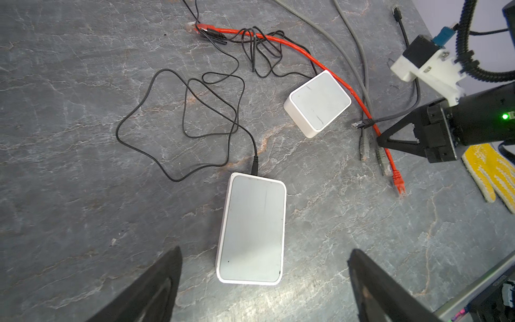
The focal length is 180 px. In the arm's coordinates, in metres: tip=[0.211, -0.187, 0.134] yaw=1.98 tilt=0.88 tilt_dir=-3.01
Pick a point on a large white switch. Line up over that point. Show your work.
Large white switch: pixel (252, 231)
Spot straight below the gripper: (227, 249)
Offset right in the picture ~ 0.026 m
Offset up in the picture ~ 0.016 m
Picture right, in the arm's axes = (cos(yaw), sin(yaw)) = (cos(1.98), sin(1.98)) = (-0.398, 0.917)
Picture up, in the arm's axes = (-sin(yaw), cos(yaw)) = (-0.917, -0.398)
Move = offset right * picture right + offset up * picture up = 0.026 * (-0.398, 0.917) + 0.016 * (-0.917, -0.398) = (-0.025, 0.017) m
Target = tip + move = (0.211, -0.187) + (-0.025, 0.017) = (0.186, -0.170) m
Distance to move = sqrt((-0.025)**2 + 0.017**2) = 0.030 m
Lined up before the move (within 0.02 m)? 0.030 >= 0.02, so no
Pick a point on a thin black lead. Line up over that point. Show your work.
Thin black lead: pixel (184, 112)
Spot straight below the gripper: (227, 249)
Offset right in the picture ~ -0.061 m
Offset up in the picture ~ 0.153 m
Picture right, in the arm's axes = (cos(yaw), sin(yaw)) = (cos(1.98), sin(1.98)) = (-0.398, 0.917)
Picture up, in the arm's axes = (-sin(yaw), cos(yaw)) = (-0.917, -0.398)
Move = offset right * picture right + offset up * picture up = -0.061 * (-0.398, 0.917) + 0.153 * (-0.917, -0.398) = (-0.116, -0.117) m
Target = tip + move = (0.211, -0.187) + (-0.116, -0.117) = (0.095, -0.304) m
Distance to move = sqrt((-0.116)**2 + (-0.117)**2) = 0.165 m
Lined up before the move (within 0.02 m)? 0.165 >= 0.02, so no
